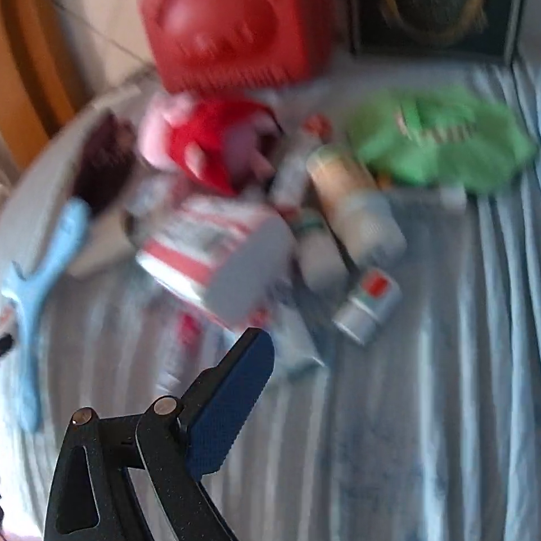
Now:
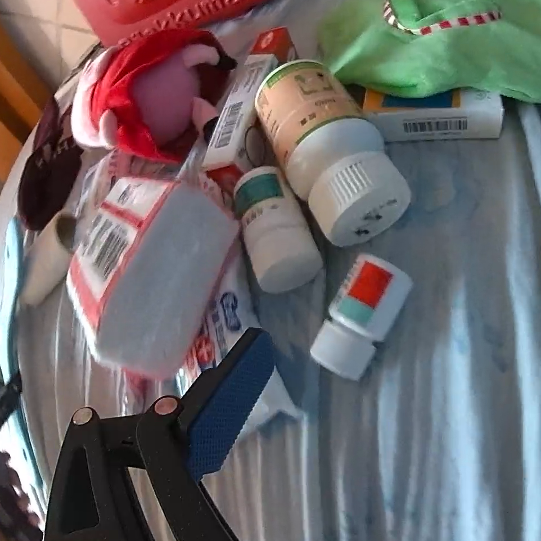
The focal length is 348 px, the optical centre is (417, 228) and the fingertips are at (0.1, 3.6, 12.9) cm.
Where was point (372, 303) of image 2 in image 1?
[377, 296]
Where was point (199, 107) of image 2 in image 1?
[256, 159]
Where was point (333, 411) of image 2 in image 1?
[343, 365]
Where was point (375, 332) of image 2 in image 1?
[377, 316]
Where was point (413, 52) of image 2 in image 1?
[412, 151]
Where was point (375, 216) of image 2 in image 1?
[384, 254]
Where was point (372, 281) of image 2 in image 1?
[378, 284]
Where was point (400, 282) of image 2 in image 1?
[394, 287]
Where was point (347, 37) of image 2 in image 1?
[368, 131]
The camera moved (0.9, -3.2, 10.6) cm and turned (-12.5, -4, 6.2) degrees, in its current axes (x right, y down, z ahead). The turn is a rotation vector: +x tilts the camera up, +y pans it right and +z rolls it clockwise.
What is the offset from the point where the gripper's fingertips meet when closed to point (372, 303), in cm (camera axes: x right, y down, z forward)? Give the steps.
Match in image 1: (377, 296)
Lens distortion: small
Corrected for the turn = (377, 296) rotated by (12.5, 4, -6.2) degrees = (405, 222)
Disparity in y = 222 - 303 = -81 px
Pixels from centre = 222 - 228 = -6 px
Depth = (focal length · move down - pixels from centre · move ahead) / disparity = (348 · (-3.2) - (-6) · 10.6) / (-81) = (-1113.6 - (-63.6)) / (-81) = -1050 / (-81) = 13.0 cm
Right of the camera = (x - centre x) · depth / focal length = (372 - 417) · 13.0 / 348 = -1.7 cm
Down from the camera = (y - centre y) · depth / focal length = (303 - 228) · 13.0 / 348 = 2.8 cm
From the fingertips = (right, down, depth) - fingertips = (-1.7, 2.8, 13.0) - (0.1, 3.6, 12.9) = (-1.8, -0.8, 0.1) cm
Between the fingers? yes
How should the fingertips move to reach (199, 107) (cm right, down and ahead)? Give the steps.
Match in image 1: (256, 159)
Lens distortion: too large to triangulate
Depth ≈ 20.5 cm
Right of the camera ≈ -15.7 cm
Down from the camera ≈ -8.8 cm
From the fingertips = (right, down, depth) - fingertips = (-15.7, -8.8, 20.5) - (0.1, 3.6, 12.9) = (-15.8, -12.4, 7.6) cm
Between the fingers? no
